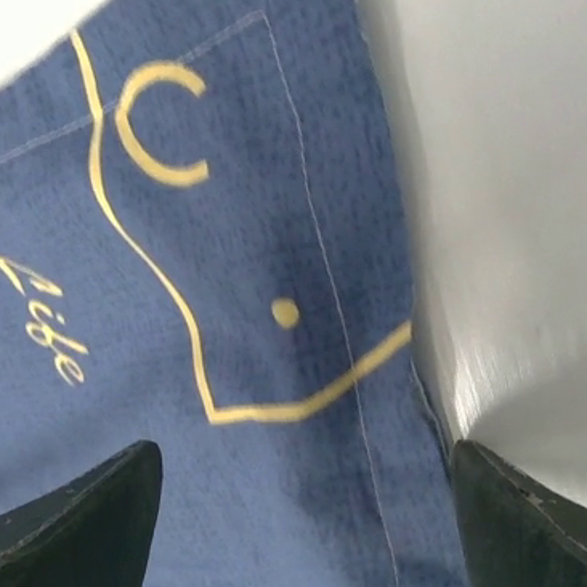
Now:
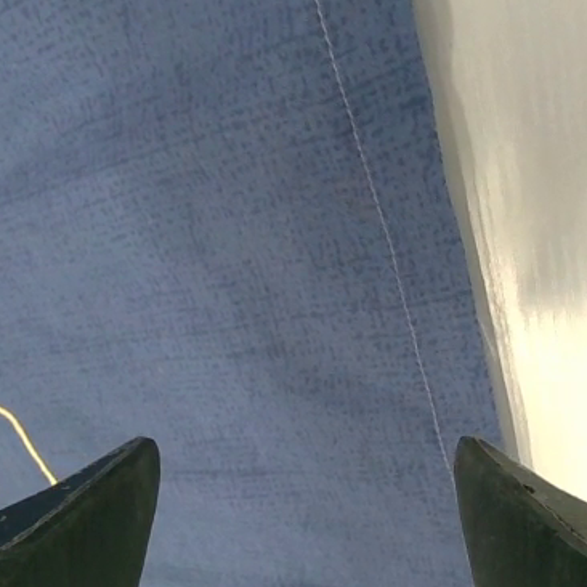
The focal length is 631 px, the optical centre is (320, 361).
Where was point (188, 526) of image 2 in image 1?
out of view
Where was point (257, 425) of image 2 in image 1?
out of view
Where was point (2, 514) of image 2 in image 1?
on the gripper
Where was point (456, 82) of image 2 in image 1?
out of view
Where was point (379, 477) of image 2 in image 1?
out of view
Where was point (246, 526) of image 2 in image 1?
out of view
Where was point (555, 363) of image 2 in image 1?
out of view
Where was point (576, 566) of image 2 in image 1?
on the gripper
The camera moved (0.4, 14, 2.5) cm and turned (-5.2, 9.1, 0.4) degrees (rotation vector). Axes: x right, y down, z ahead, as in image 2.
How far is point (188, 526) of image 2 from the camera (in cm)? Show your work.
In image 1: out of view, so can't triangulate
Estimated depth ≈ 29.1 cm
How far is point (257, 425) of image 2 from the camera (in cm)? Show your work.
In image 1: out of view, so can't triangulate
Estimated depth ≈ 23.7 cm
